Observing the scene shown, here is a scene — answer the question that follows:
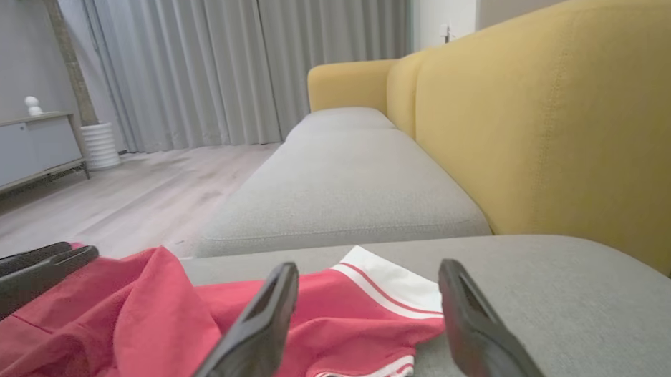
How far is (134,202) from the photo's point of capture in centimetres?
219.7

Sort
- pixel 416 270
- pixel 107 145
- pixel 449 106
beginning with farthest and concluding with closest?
pixel 107 145 → pixel 449 106 → pixel 416 270

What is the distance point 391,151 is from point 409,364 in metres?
0.907

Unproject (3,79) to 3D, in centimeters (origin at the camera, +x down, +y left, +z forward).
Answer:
(-76.2, 232.1, 269.0)

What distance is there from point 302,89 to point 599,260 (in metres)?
3.690

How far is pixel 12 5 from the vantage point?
285.6 centimetres

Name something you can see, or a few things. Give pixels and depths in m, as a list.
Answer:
- garment (141, 330): 0.245 m
- cushion (585, 330): 0.260 m

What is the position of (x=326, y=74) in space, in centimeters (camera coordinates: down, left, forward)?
(-87.1, 5.8, 290.3)

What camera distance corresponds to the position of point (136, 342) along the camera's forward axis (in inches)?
9.31

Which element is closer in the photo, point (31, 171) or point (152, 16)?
point (31, 171)

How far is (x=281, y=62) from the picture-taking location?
3786mm

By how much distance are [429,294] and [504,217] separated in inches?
16.22

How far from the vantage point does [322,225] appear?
2.082 feet

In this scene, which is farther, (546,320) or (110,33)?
(110,33)

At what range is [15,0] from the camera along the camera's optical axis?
9.473 ft

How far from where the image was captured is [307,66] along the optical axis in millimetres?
3790

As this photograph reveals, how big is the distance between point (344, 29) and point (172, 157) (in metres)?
2.072

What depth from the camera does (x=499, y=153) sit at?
66.0 cm
